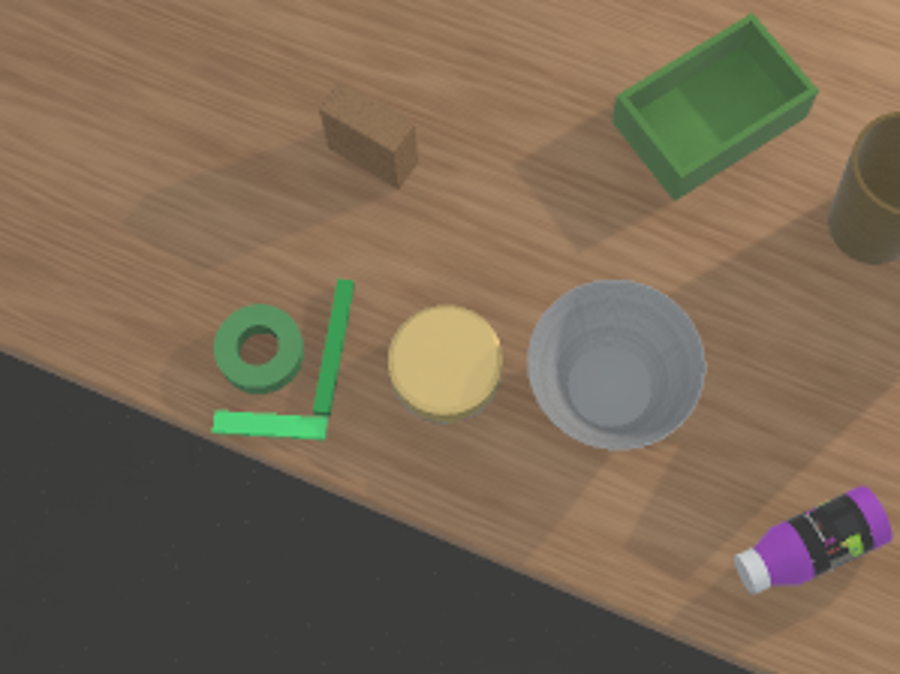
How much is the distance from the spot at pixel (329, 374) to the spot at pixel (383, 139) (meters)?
0.18

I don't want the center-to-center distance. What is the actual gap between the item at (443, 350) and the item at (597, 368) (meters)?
0.03

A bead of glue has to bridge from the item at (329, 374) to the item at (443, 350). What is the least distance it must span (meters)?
0.04

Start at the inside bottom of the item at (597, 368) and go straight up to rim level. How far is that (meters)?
0.06

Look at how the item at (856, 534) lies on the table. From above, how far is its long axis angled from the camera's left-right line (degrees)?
23

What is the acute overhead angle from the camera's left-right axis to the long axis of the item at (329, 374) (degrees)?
82

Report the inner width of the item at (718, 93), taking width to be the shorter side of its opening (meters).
0.07

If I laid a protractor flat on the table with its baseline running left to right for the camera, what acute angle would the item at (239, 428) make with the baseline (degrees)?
4

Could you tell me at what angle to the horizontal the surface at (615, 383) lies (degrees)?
0

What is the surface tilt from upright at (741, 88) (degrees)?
90

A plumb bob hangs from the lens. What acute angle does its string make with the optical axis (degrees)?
19

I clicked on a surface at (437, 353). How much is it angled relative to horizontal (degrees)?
0

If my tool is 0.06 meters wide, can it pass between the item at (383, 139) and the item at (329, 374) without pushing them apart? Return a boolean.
true

